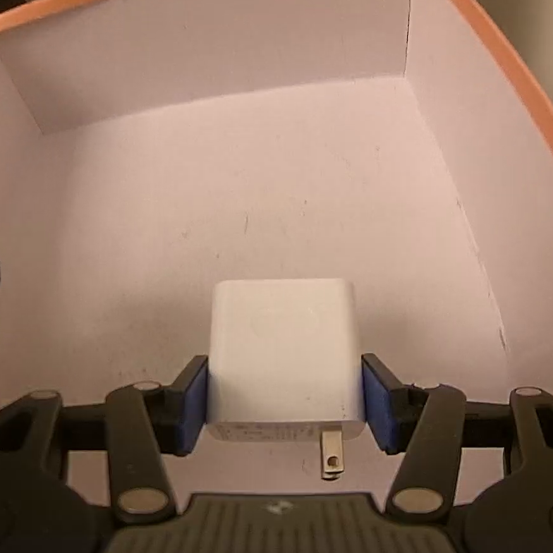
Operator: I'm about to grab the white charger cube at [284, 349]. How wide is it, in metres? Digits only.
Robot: 0.042
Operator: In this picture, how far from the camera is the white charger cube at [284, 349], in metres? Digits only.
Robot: 0.126
